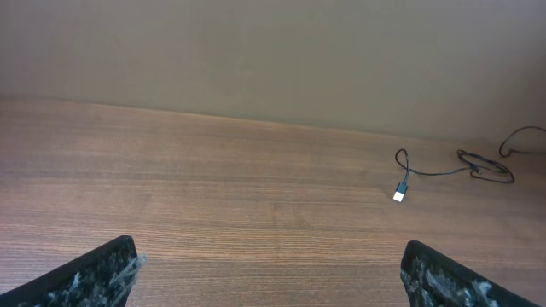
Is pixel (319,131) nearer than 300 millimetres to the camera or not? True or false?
False
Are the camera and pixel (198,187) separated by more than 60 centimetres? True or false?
False
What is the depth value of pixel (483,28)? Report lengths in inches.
Pixel (483,28) sits about 23 inches away.
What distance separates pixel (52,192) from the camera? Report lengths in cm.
Approximately 34 centimetres.
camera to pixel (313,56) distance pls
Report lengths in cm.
58 centimetres, roughly.
